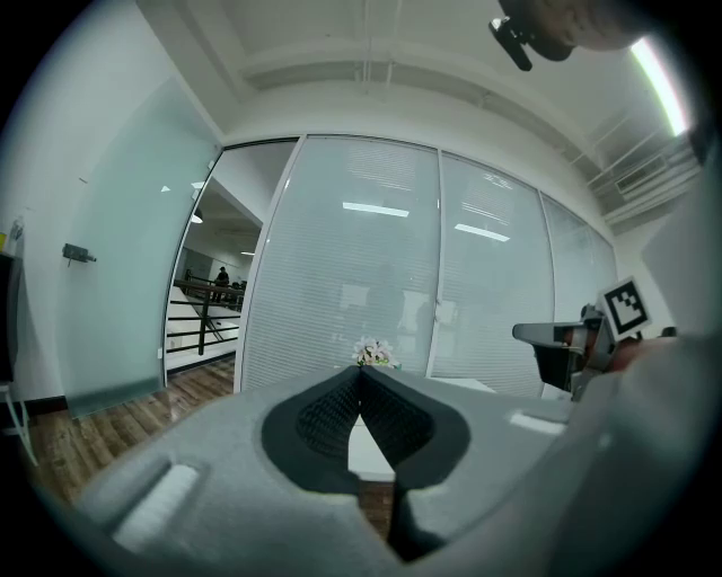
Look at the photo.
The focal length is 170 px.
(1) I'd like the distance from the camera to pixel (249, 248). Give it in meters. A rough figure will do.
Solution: 2.96 m
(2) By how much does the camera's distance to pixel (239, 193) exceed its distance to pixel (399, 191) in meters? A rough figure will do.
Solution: 0.65 m
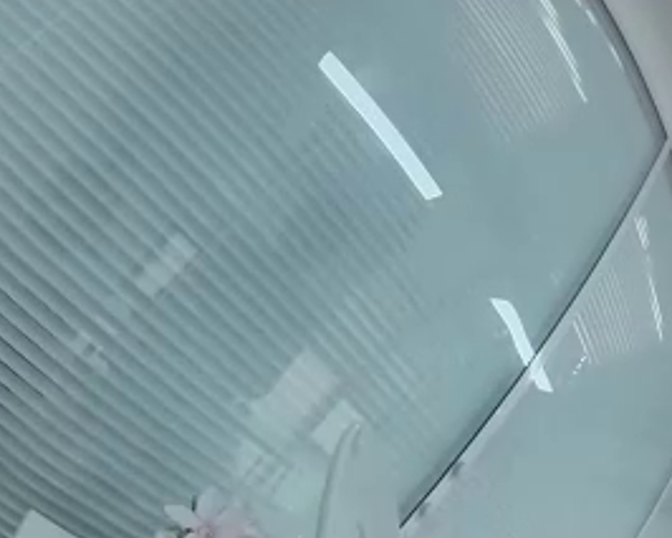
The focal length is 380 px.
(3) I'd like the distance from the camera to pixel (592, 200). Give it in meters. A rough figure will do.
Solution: 0.81 m
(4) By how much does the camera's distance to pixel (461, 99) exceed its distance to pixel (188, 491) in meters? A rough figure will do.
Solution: 0.23 m
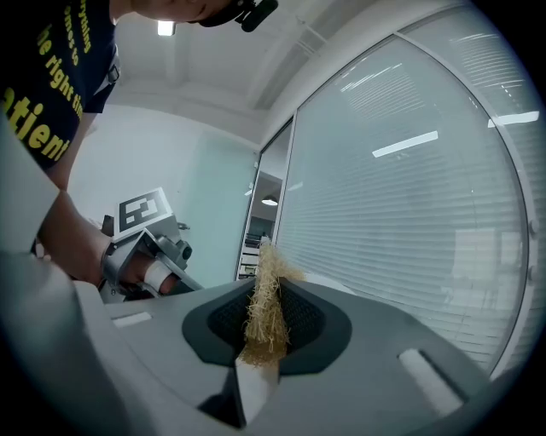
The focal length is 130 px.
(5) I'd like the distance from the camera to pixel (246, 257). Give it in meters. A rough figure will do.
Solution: 1.99 m
